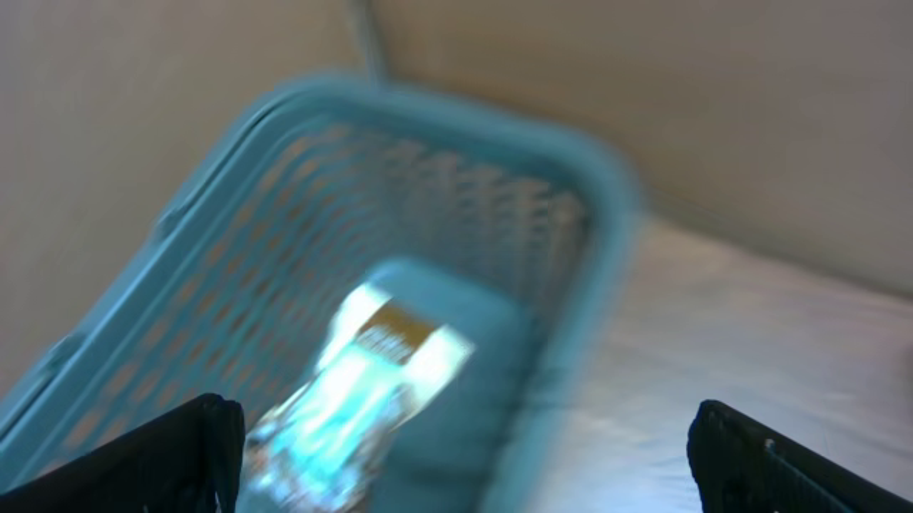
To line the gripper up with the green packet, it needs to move 2.6 inches left.
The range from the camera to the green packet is 19.1 inches.
